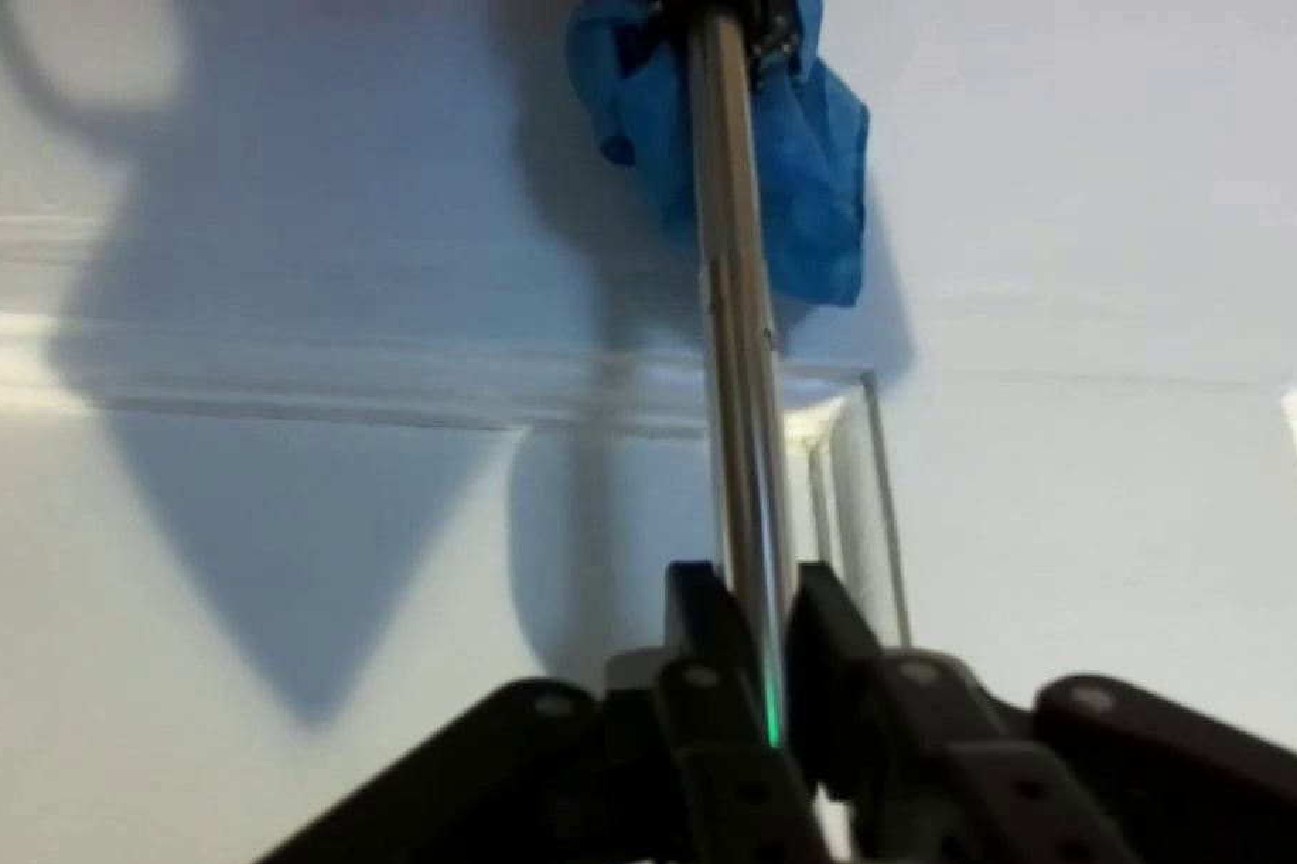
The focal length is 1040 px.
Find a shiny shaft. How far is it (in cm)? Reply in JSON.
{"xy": [747, 454], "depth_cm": 16.4}
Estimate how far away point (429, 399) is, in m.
0.232
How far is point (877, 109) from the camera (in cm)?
26.9
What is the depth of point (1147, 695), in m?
0.122
